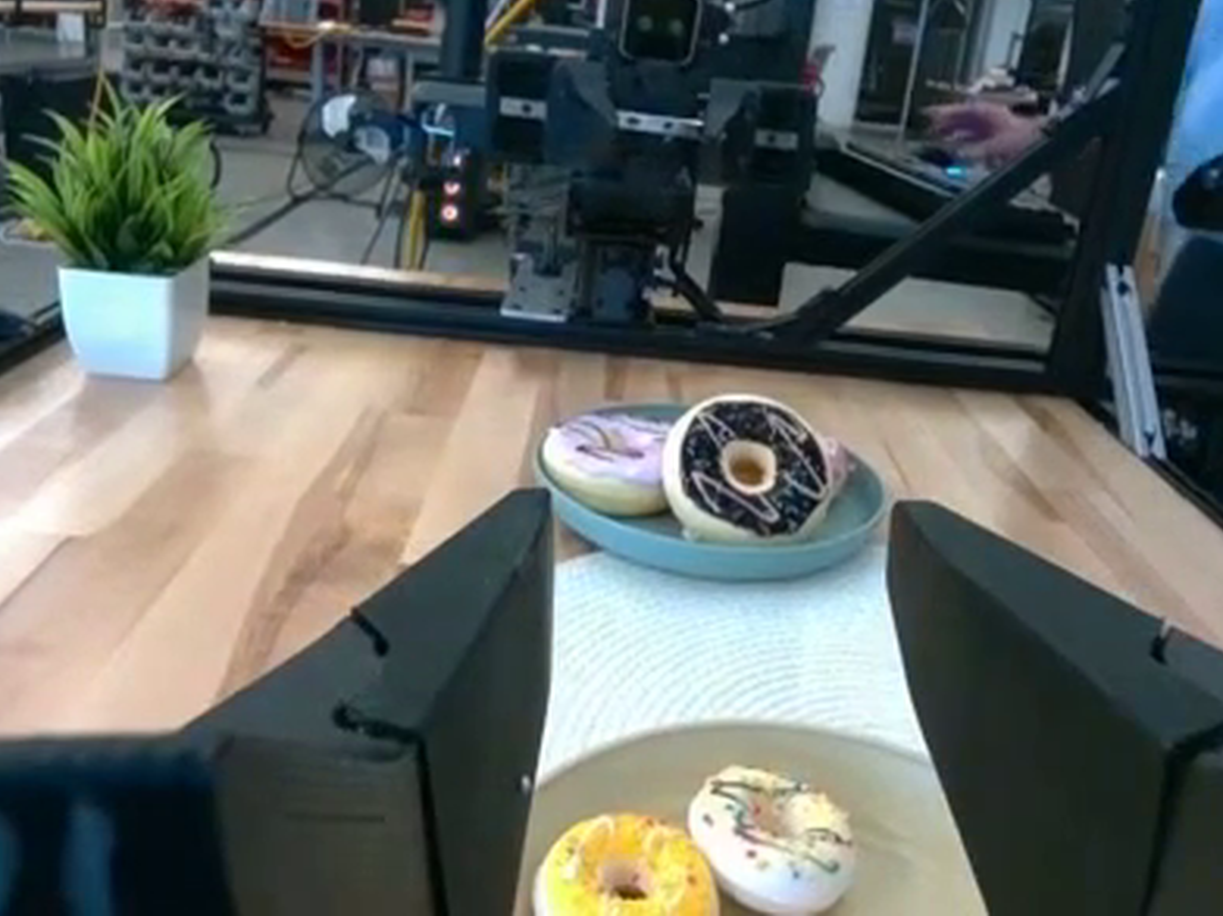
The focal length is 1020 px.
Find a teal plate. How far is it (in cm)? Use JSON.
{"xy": [645, 539], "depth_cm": 44.3}
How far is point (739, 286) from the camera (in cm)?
125.3
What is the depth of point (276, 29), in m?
4.239
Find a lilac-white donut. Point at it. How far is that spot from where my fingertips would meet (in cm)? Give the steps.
Where the fingertips would meet: pixel (737, 542), depth ~ 11.0 cm
Lilac-white donut: pixel (605, 448), depth ~ 47.7 cm
Ahead = object depth - fingertip depth = 47.7 - 11.0 = 36.7 cm
Right of the fingertips ~ -2.8 cm
Down from the fingertips ~ 2.0 cm
Straight-line distance = sqrt(ahead**2 + right**2 + down**2) = sqrt(36.7**2 + (-2.8)**2 + 2.0**2) = 36.9 cm
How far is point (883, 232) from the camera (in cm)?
123.1
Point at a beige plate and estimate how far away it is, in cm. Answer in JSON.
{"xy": [639, 776], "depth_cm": 28.7}
